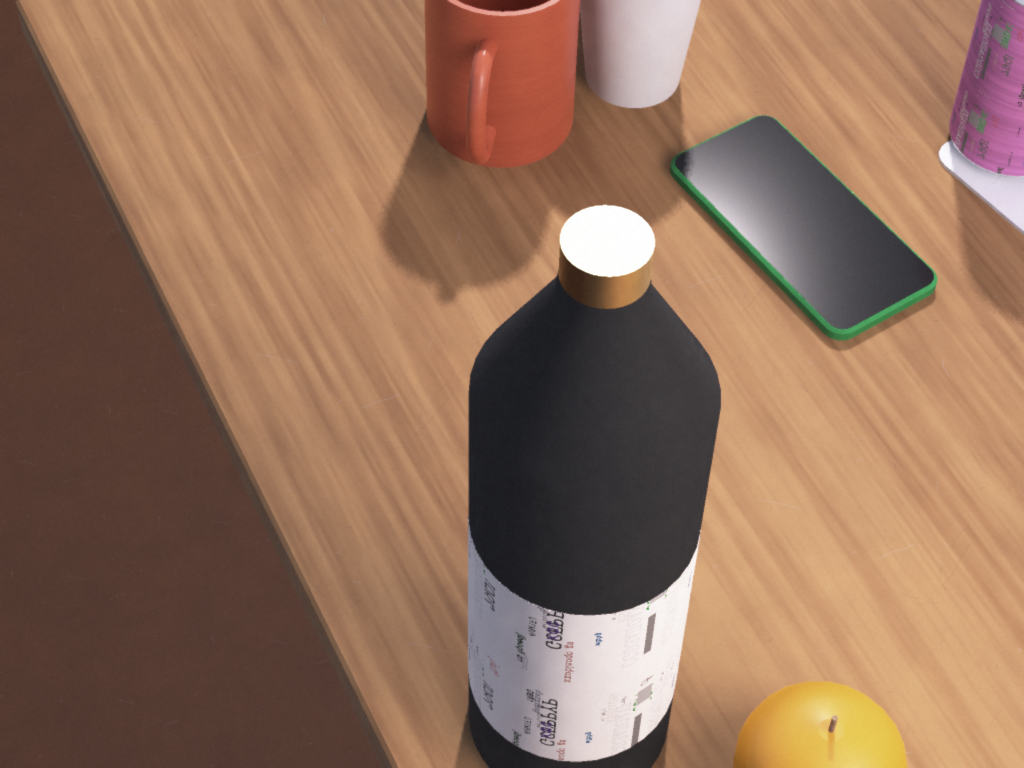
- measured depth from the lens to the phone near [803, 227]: 41 inches
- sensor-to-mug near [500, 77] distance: 41 inches
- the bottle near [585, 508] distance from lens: 27 inches
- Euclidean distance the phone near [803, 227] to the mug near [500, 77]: 7 inches
